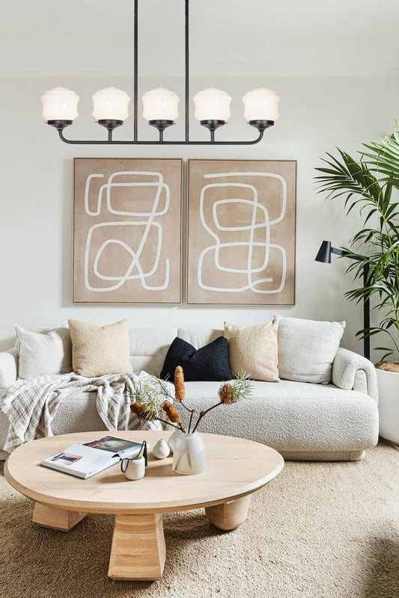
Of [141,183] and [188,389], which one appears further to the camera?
[141,183]

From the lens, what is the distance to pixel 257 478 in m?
2.03

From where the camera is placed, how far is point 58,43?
3807 millimetres

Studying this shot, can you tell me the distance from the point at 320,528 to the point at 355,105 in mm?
3107

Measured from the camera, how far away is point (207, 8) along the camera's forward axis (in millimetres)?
3270

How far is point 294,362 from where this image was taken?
361 cm

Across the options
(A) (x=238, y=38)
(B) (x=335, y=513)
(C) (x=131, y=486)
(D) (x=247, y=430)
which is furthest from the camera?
(A) (x=238, y=38)

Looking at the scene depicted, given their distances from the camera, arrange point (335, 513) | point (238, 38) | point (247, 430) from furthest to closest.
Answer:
point (238, 38) → point (247, 430) → point (335, 513)

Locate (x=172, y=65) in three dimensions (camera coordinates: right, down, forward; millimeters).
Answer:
(-203, -1762, 4031)

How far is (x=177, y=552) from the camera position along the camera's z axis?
7.03ft

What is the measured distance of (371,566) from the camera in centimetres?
208

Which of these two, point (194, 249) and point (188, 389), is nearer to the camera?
point (188, 389)

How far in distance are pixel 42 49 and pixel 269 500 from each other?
3.45 m

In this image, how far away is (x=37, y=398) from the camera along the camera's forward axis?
309 cm

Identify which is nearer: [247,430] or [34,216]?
[247,430]

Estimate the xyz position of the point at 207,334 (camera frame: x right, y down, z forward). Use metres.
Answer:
(0.06, 0.26, 3.89)

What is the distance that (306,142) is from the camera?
13.5 feet

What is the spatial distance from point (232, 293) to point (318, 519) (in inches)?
77.7

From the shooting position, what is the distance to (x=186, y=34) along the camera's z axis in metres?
2.65

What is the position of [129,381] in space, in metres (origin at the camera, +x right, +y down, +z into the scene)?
(-0.43, 0.51, 3.28)

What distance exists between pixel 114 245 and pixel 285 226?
1.32 m

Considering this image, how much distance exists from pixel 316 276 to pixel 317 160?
0.90m

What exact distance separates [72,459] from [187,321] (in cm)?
207
